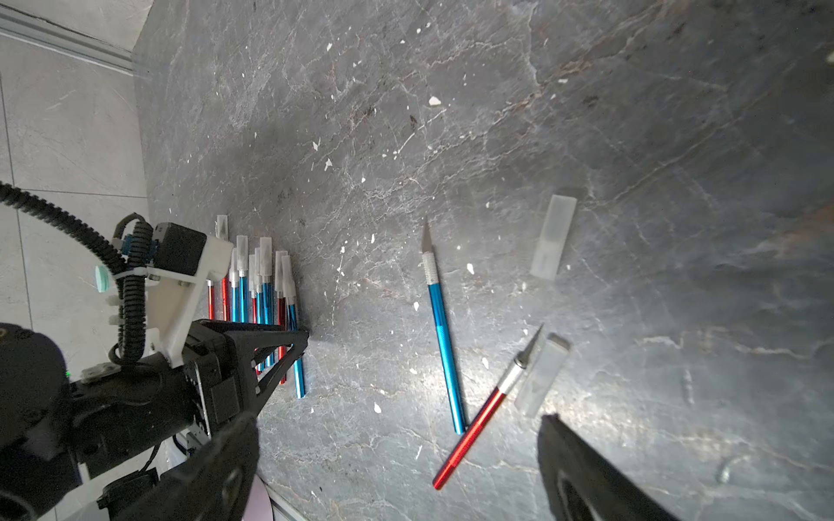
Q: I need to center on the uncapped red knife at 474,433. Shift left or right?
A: right
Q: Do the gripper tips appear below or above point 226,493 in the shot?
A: above
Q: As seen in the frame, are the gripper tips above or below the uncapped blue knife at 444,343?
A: below
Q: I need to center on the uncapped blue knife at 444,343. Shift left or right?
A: right
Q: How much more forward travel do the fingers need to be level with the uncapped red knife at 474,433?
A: 6.1 cm
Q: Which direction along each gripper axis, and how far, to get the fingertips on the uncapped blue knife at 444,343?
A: right: 2.8 cm; down: 4.7 cm; forward: 9.1 cm
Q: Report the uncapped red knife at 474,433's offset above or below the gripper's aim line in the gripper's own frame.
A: down: 9.1 cm
